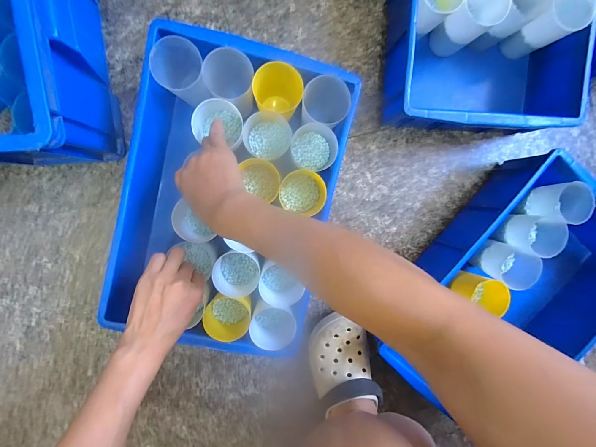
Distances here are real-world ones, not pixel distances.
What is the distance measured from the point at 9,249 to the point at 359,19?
2.235 ft

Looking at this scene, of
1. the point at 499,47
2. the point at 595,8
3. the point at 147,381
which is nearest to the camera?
the point at 147,381

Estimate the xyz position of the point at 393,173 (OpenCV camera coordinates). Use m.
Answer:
(0.169, -0.089, 0.507)

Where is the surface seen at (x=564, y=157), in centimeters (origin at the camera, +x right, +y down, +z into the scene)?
(39.8, -9.8, 42.6)

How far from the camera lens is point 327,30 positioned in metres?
0.48

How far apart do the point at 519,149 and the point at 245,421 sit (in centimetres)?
71.1

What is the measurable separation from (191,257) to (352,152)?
316 millimetres

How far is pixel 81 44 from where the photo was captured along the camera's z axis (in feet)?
1.19

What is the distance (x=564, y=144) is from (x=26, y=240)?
0.95 m

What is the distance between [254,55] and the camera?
37.1cm

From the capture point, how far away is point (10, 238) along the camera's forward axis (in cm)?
45.3

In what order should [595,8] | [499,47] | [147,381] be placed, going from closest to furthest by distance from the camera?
[147,381] < [595,8] < [499,47]

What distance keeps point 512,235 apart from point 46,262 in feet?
2.46

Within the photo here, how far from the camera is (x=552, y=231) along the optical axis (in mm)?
443

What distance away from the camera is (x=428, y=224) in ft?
1.70

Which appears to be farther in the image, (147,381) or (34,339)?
(34,339)

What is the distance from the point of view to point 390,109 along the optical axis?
494 millimetres

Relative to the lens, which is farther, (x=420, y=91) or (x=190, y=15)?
(x=420, y=91)

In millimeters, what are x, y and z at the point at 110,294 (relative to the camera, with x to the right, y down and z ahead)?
(-247, 94, 377)

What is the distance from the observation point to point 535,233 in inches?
18.72

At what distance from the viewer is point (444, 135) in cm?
50.9

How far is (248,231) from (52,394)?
51.4 cm

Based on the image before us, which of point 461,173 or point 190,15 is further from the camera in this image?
point 461,173
